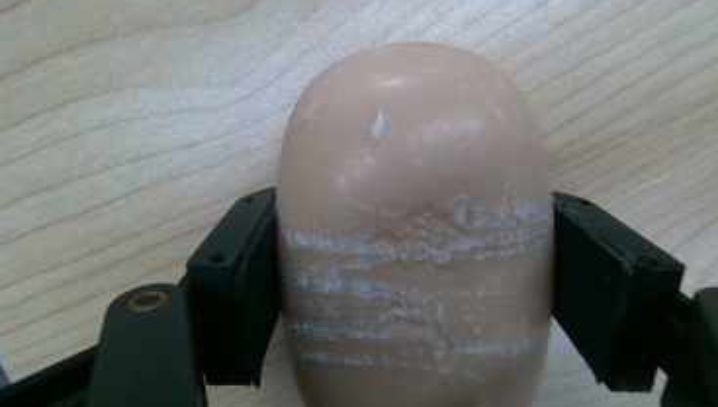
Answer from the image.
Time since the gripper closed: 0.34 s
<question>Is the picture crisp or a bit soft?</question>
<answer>A bit soft and grainy</answer>
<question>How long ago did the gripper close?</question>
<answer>0.34 s</answer>
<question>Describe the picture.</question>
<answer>Two black gripper fingers hold a smooth tan oval object with whitish scuff marks above a light wood-grain surface.</answer>
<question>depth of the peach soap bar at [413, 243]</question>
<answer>approximately 6.8 cm</answer>
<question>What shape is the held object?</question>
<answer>It is a rounded, elongated oval.</answer>
